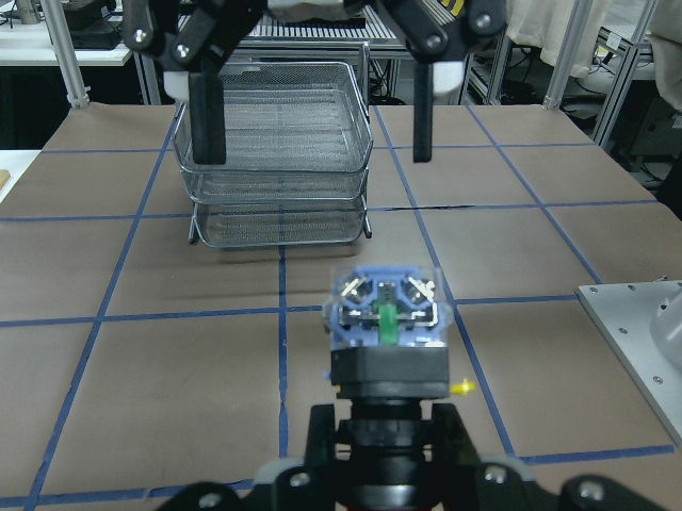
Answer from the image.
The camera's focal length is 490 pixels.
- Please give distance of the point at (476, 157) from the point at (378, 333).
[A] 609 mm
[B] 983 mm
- B
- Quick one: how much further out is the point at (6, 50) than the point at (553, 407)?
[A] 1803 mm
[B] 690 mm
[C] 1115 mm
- C
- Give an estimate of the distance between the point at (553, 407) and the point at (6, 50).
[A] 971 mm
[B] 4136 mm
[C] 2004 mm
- C
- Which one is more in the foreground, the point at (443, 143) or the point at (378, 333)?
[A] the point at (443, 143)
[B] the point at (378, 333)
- B
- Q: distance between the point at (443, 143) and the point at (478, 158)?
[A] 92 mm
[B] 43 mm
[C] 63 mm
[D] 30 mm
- A
